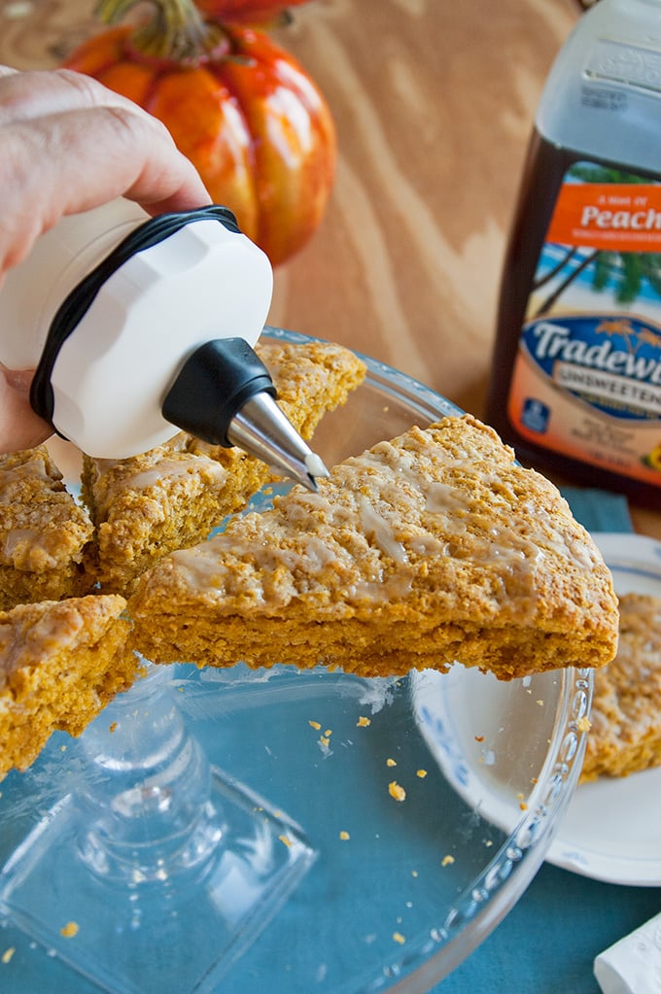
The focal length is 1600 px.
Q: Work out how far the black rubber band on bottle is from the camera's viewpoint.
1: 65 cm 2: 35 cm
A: 2
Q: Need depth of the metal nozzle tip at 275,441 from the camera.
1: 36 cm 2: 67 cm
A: 1
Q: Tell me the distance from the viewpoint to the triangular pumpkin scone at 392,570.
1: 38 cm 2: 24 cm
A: 1
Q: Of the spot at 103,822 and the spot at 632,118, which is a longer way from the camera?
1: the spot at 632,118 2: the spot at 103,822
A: 1
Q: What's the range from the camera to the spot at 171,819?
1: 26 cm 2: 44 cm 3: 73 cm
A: 2
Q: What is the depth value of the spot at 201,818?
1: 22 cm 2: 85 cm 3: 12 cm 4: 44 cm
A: 4
